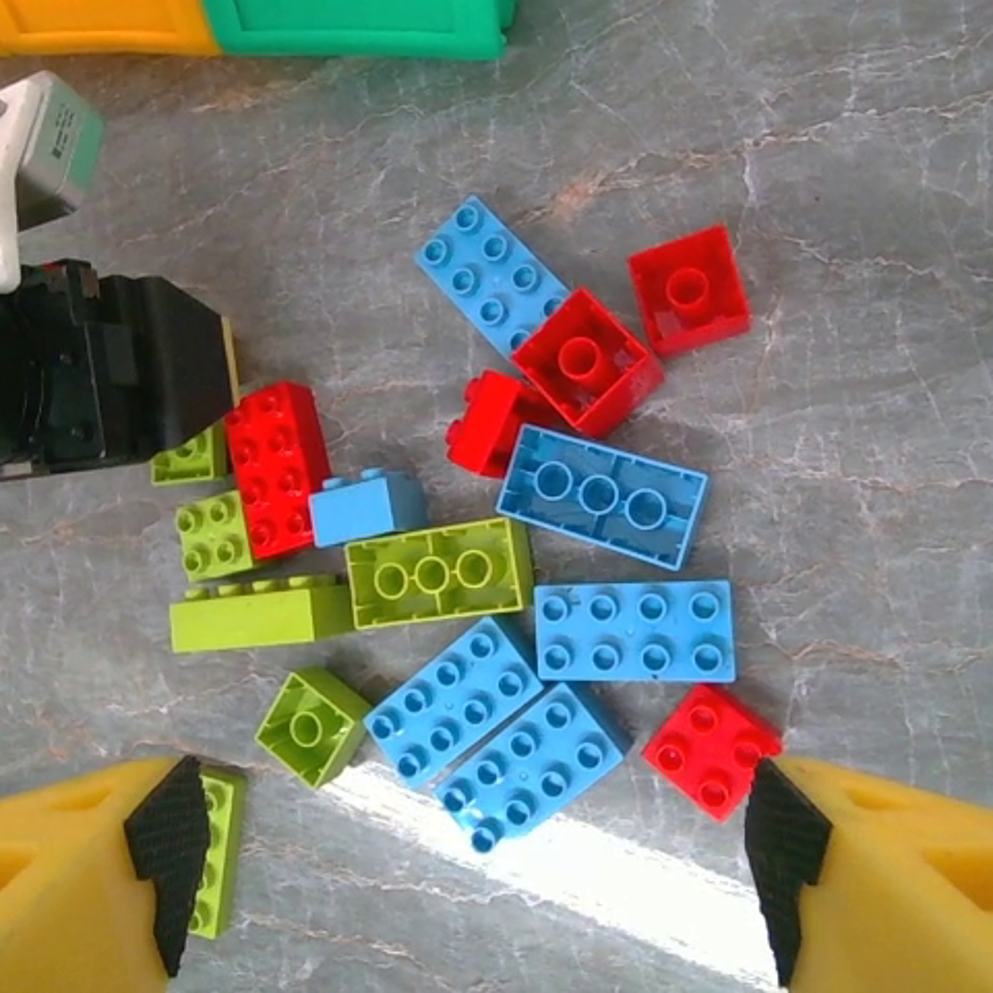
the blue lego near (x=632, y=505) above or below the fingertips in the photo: Above.
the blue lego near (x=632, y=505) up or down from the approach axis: Down.
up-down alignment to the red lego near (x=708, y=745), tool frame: 4.3 in down.
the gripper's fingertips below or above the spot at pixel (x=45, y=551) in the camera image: Below.
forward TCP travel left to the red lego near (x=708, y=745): 4.9 in.
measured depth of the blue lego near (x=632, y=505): 10.3 in.
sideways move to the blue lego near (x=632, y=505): 2.0 in right.
